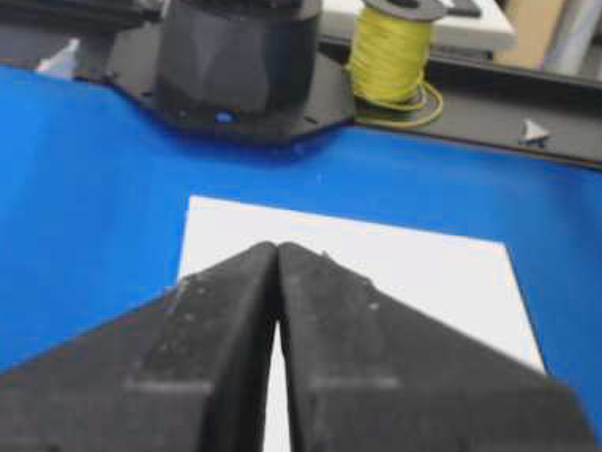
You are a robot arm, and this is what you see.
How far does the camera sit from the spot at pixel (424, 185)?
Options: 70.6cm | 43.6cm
70.6cm
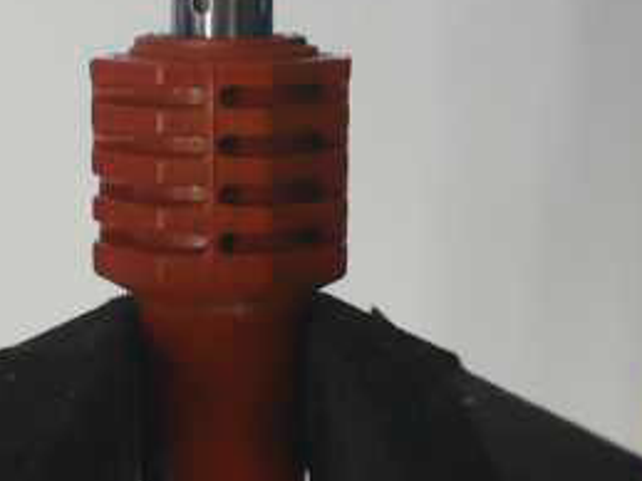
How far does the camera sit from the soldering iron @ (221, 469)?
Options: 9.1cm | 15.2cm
15.2cm
